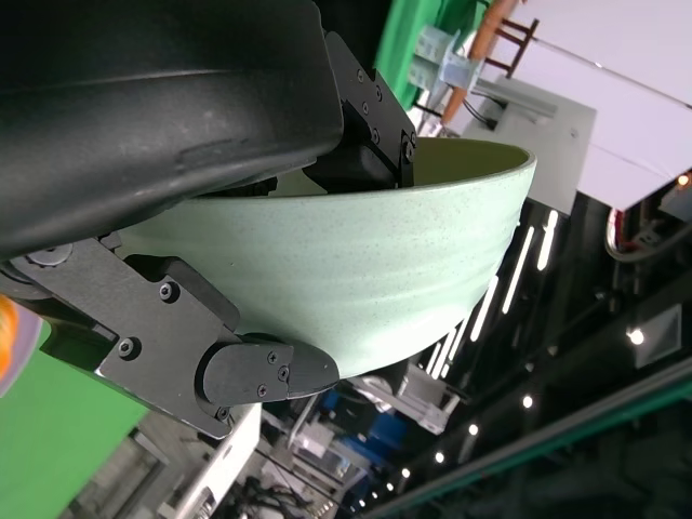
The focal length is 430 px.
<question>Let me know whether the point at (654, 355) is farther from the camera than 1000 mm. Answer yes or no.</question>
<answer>yes</answer>
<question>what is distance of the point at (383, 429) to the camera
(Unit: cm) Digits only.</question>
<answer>573.5</answer>
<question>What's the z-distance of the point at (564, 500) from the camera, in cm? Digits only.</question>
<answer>350.2</answer>
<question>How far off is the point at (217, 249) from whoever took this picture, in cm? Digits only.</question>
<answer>10.7</answer>
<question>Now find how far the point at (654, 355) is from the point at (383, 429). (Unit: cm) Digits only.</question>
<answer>359.7</answer>
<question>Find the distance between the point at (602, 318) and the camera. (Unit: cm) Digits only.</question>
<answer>412.2</answer>
